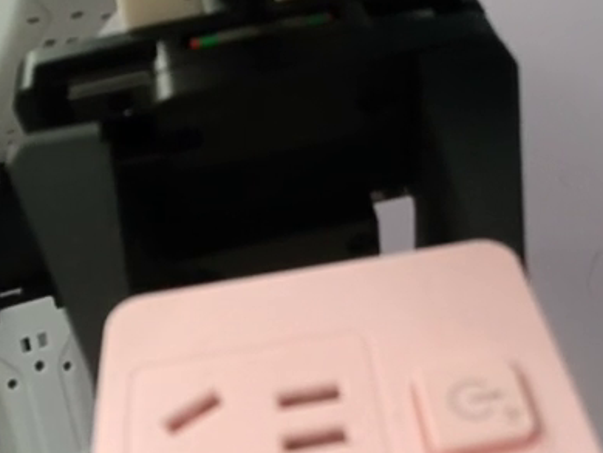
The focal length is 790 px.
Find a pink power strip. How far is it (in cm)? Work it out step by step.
Pixel: (371, 413)
Edge pixels: (98, 405), (582, 405)
Span in pixels = 582 - 98 = 484 px
True span: about 5.6 cm
Distance from the camera = focal length * true span / span in pixels = 790 * 5.6 / 484 = 9.1 cm
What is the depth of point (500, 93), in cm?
14.6
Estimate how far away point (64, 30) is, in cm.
31.6
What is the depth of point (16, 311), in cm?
40.2
